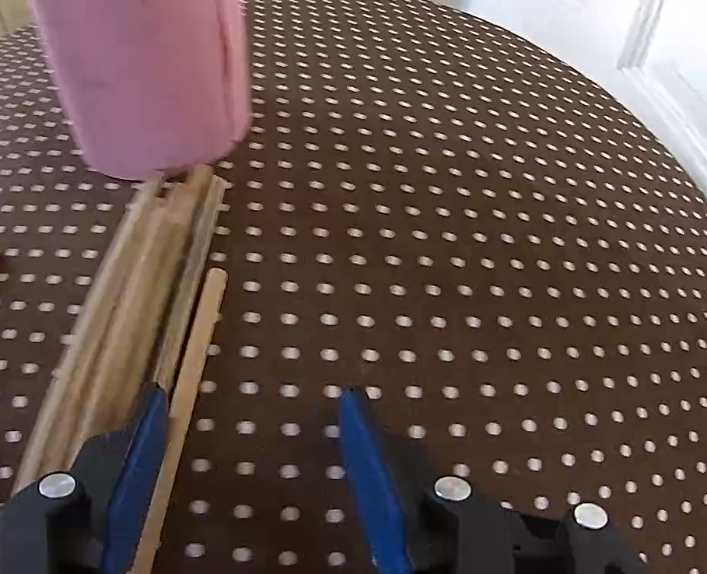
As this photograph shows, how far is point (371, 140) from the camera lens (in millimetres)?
199

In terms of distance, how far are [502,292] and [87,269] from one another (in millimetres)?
144

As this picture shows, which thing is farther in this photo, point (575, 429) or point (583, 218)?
point (583, 218)

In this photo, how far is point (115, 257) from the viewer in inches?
5.56

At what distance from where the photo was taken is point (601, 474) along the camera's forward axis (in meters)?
0.126

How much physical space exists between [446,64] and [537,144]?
0.249 ft

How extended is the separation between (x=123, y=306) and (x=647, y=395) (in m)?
0.177

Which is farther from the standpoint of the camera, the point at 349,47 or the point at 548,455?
the point at 349,47

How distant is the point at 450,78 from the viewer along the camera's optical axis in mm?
238

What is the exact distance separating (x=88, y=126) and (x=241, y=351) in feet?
0.347

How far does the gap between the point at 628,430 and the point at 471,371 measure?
6.1 centimetres

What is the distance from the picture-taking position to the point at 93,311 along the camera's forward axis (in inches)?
5.08

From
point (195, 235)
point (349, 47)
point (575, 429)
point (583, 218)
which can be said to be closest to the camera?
point (575, 429)

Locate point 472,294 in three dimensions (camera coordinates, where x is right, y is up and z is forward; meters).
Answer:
(0.040, -0.003, 0.159)

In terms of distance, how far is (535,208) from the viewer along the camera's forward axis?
18.7 cm

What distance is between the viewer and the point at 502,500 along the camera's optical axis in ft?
0.394

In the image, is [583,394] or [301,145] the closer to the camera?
[583,394]

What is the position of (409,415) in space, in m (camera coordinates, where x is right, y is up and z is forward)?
(0.017, -0.036, 0.132)

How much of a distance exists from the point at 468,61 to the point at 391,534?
257 mm

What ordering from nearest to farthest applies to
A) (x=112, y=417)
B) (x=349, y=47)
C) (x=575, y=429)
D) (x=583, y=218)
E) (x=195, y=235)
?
(x=112, y=417) < (x=575, y=429) < (x=195, y=235) < (x=583, y=218) < (x=349, y=47)

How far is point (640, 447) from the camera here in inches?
5.21

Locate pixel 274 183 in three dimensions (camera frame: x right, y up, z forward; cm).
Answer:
(-2.9, 3.9, 17.8)

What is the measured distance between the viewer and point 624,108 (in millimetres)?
253
